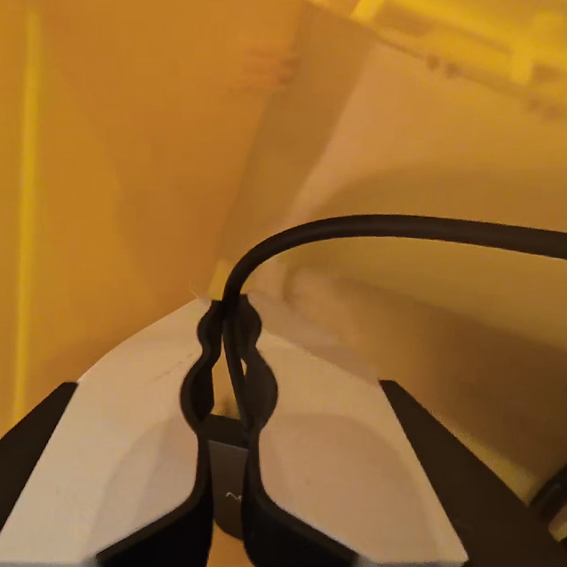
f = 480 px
From where the camera stands, is the yellow bin @ (129, 88) or the small flat black switch @ (227, 467) closer? -> The yellow bin
Which is nearest the camera out of the point at (110, 141) and the point at (348, 479)? -> The point at (348, 479)
Which is the more distant of the point at (532, 413) and the point at (305, 561)? -> The point at (532, 413)
which of the point at (427, 169) and the point at (62, 176) does the camera see from farther away -> The point at (427, 169)
If I'm looking through this camera, how far away is the point at (555, 446)? -> 0.138 meters
Could you work out the distance between the yellow bin @ (129, 88) and the small flat black switch @ (227, 467)? -> 0.126 meters
